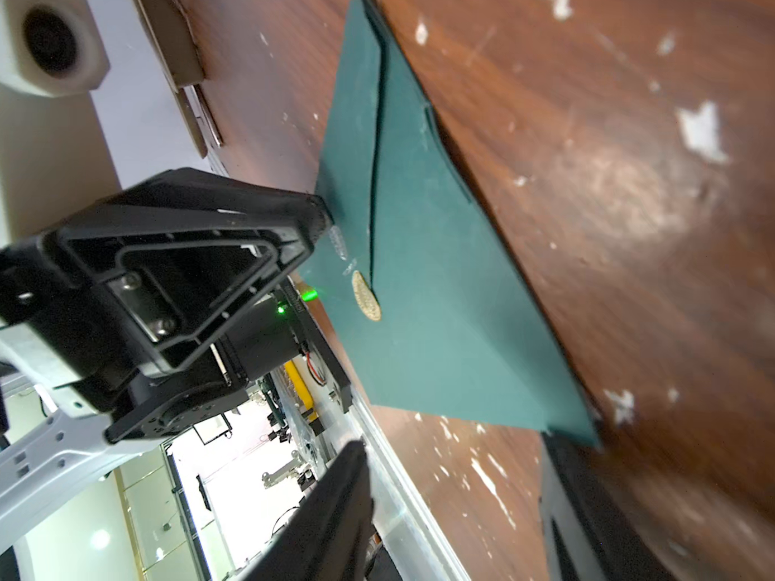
Query: In 'the gold seal at [367, 296] is ___ the camera than the envelope at [429, 259]', which phrase, farther from or closer to, would make the sentence wrong?
[a] closer to
[b] farther from
Result: a
Query: Pulled directly away from the camera, would the envelope at [429, 259] lead the way ahead of the gold seal at [367, 296]?
[a] no
[b] yes
Result: a
